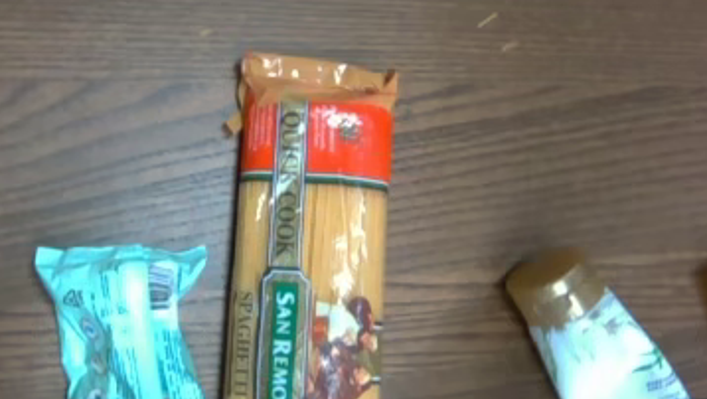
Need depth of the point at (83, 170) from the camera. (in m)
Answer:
0.329 metres
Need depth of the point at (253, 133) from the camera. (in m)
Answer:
0.354 metres
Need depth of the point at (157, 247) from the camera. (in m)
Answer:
0.338 metres
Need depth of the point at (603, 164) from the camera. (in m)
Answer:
0.469 metres
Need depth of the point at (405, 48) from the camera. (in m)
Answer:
0.422 metres
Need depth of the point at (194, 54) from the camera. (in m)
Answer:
0.365 metres
